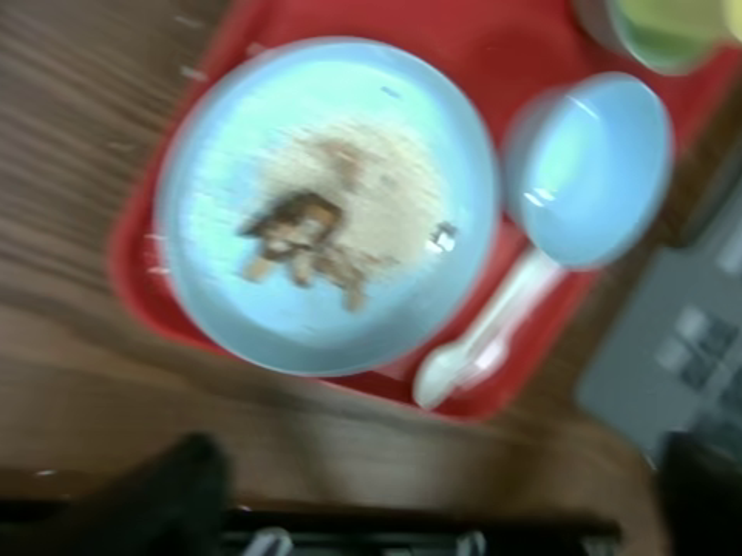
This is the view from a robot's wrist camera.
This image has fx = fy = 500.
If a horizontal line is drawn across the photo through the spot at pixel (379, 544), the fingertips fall above it.
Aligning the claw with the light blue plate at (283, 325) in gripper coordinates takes 9.2 centimetres left and 7.9 centimetres down.
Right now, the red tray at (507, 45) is 26.4 centimetres from the gripper tips.
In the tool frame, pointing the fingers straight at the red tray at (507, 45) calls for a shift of 3.8 centimetres right and 6.6 centimetres up.
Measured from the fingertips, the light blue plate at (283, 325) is 21.6 centimetres away.
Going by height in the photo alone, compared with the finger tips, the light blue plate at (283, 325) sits higher.
